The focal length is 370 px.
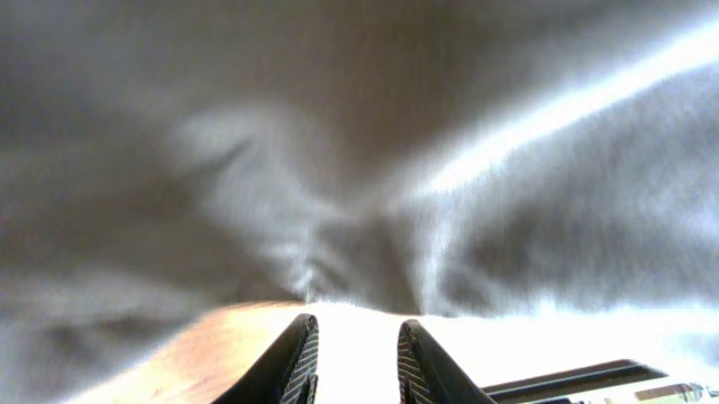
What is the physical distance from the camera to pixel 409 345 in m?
0.078

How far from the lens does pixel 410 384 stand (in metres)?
0.076

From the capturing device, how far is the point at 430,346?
0.074 metres
